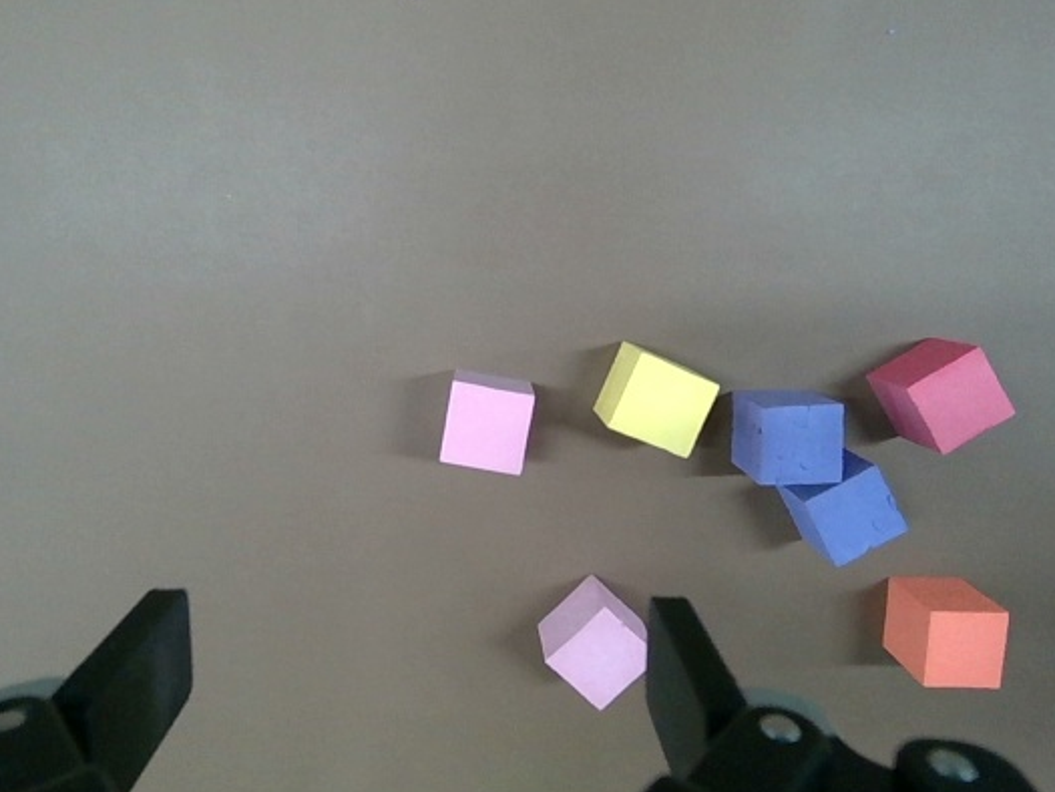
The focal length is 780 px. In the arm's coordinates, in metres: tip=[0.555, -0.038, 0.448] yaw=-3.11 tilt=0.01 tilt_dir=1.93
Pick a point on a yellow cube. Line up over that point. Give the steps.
Yellow cube: at (656, 403)
Going straight down, the gripper lands at: (454, 374)
Error right in the image ≈ 0.144 m
Error up in the image ≈ -0.022 m
Image right, in the arm's axes = (cos(yaw), sin(yaw)) = (cos(-3.11), sin(-3.11)) = (-1.000, -0.032)
Image up, in the arm's axes = (-sin(yaw), cos(yaw)) = (0.032, -1.000)
Move = error right * image right + error up * image up = 0.144 * (-1.000, -0.032) + (-0.022) * (0.032, -1.000) = (-0.145, 0.017) m
New position = tip + move = (0.555, -0.038) + (-0.145, 0.017) = (0.410, -0.021) m
Distance to move = sqrt((-0.145)^2 + 0.017^2) = 0.146 m
Lined up already (within 0.02 m)? 0.146 >= 0.02, so no
